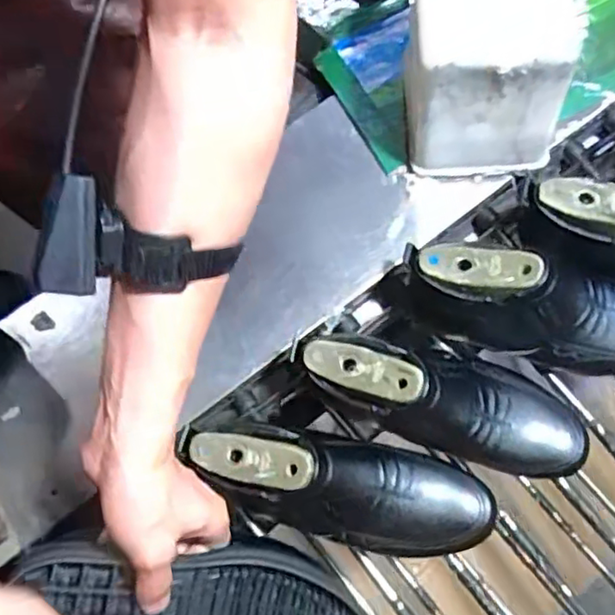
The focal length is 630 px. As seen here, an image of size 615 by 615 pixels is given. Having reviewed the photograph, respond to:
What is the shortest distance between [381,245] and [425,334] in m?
0.109

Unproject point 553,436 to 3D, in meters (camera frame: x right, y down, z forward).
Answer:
(0.231, 0.121, 0.563)

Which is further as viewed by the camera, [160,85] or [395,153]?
[395,153]

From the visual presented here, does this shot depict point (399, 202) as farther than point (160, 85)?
Yes

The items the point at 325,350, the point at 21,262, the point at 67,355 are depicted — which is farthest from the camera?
the point at 21,262

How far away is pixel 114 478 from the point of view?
42.1 centimetres

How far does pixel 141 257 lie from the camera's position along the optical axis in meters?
0.381

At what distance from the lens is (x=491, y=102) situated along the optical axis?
1.841 feet

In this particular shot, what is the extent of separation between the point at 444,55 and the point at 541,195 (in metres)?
0.165

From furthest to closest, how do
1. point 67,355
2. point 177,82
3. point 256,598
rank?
point 67,355 > point 256,598 > point 177,82

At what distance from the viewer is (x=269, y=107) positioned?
369 millimetres

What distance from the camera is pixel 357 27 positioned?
77.1cm

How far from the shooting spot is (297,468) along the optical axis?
509mm

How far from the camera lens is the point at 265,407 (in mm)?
651

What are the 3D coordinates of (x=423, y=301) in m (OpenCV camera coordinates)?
(0.125, -0.006, 0.668)

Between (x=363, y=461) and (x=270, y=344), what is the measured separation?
16.6cm

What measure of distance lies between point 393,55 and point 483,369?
1.267 feet

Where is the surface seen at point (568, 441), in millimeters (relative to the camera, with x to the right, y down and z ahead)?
(245, 126, 563)

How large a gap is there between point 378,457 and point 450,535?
0.097 meters

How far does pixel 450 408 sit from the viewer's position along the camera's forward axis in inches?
21.58

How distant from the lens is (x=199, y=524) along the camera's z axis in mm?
453

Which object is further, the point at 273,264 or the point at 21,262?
the point at 21,262

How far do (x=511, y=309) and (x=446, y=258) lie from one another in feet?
0.273
